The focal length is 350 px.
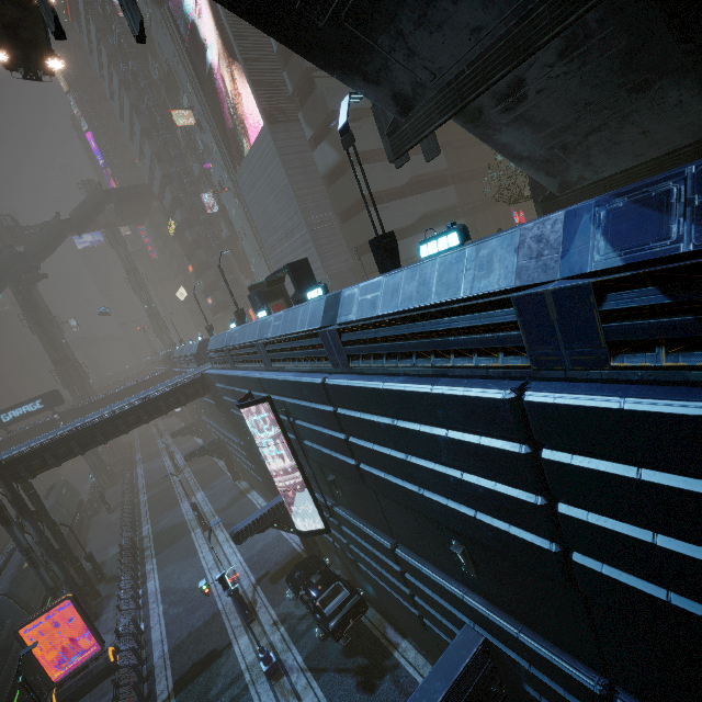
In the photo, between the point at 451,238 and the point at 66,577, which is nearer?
the point at 451,238

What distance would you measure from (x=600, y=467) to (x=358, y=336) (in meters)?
5.38

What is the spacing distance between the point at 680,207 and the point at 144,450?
72.0 metres

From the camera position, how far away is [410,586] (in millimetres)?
11320

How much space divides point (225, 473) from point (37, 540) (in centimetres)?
1756

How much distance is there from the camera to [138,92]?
44.9m

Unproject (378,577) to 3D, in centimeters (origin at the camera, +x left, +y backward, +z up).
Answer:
(-108, -1353, -873)

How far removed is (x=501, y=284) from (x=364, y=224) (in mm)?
23488

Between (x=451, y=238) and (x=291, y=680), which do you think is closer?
(x=451, y=238)

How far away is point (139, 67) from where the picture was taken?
135 feet

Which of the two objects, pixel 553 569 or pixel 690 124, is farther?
pixel 690 124

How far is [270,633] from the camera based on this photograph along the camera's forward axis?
55.9 feet

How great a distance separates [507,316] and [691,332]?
201 centimetres

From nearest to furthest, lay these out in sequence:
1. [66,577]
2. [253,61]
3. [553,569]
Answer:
[553,569], [66,577], [253,61]

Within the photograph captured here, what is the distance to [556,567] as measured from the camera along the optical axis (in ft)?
19.2

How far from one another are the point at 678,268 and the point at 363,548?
13.4 m

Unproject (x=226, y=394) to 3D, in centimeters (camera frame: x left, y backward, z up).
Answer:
(802, -2262, -279)

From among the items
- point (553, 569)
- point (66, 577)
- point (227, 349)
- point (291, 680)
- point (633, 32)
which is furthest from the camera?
point (66, 577)

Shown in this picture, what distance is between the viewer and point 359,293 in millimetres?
8578

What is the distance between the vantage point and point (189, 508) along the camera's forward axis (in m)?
33.1

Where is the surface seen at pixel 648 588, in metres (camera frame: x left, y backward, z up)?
(-4.00, -4.71, -3.19)

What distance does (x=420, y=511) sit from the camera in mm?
8734

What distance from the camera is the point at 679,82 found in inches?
309
